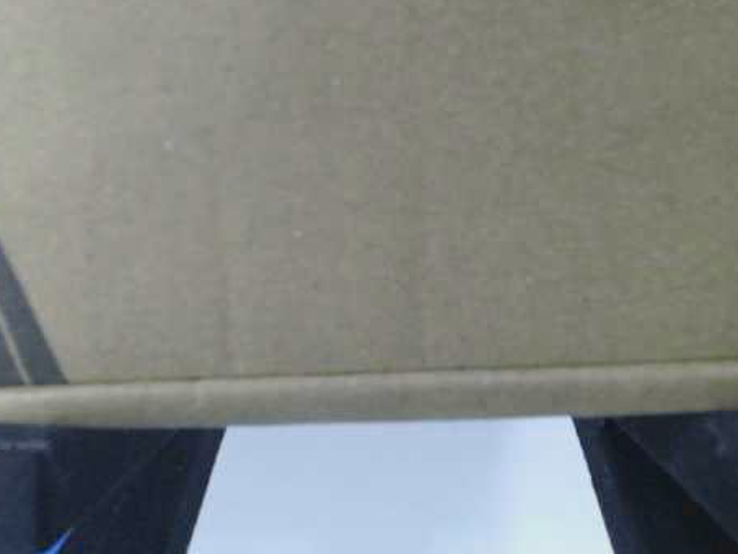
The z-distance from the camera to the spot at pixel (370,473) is 31.8 cm.
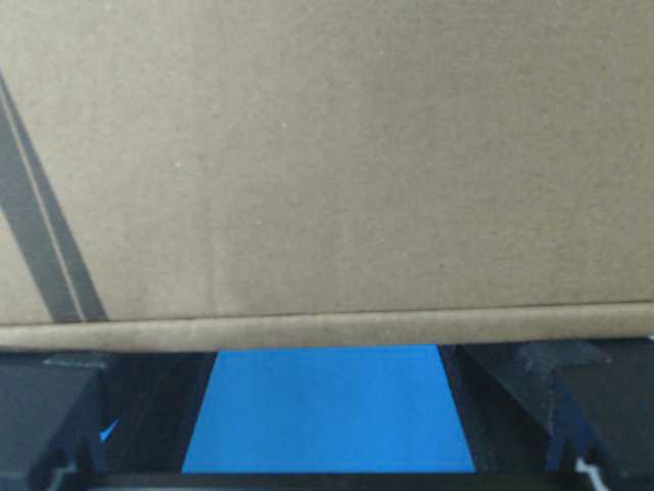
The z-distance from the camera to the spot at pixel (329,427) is 32.3 cm.
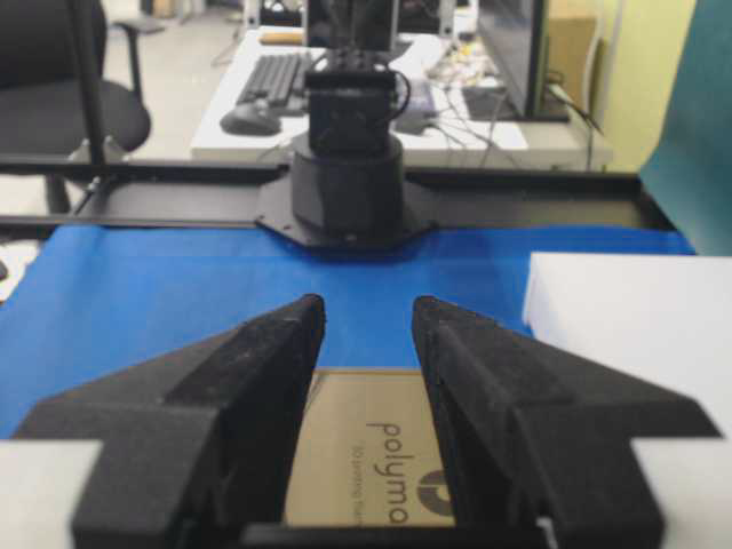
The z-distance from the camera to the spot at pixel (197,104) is 287.7 cm.
